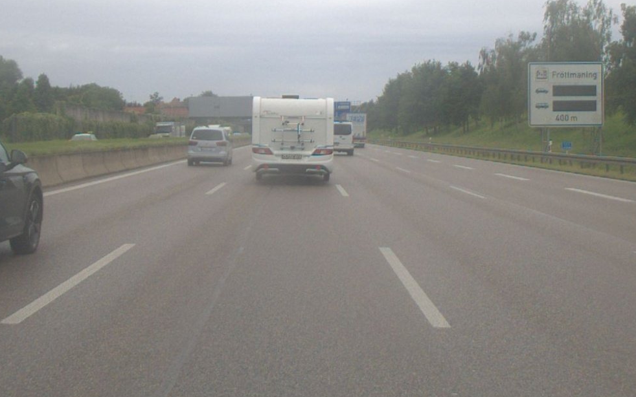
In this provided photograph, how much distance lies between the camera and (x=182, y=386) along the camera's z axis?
6.45 m

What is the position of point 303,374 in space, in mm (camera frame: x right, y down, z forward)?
(-93, 1060, 6699)

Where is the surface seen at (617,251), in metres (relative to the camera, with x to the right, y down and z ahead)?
(4.07, 0.69, 14.30)

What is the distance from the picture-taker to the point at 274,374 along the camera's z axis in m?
6.73

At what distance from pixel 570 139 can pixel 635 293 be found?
144ft

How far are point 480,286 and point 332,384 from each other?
14.9 feet

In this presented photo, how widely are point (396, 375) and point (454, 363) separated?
0.57 m

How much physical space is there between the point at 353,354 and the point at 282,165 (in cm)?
2263

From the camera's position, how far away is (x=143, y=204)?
22.0m

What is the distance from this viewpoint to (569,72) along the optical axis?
6115cm

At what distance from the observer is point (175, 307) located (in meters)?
9.27

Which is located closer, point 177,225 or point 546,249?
point 546,249

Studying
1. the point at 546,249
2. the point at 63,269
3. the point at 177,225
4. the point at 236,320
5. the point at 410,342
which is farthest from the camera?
the point at 177,225

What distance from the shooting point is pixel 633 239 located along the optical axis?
1606 cm

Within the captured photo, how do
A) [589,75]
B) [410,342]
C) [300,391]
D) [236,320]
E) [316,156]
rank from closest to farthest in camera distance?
[300,391]
[410,342]
[236,320]
[316,156]
[589,75]

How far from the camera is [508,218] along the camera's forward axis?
19.6m

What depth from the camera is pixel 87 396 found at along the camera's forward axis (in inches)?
241

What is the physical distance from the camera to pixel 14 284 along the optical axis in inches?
410

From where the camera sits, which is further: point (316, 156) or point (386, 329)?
point (316, 156)

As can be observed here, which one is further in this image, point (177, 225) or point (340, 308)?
point (177, 225)

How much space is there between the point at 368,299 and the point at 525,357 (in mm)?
2641

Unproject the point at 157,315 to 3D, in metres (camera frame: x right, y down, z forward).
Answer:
(-1.34, 0.93, 8.80)

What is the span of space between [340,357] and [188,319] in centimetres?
176
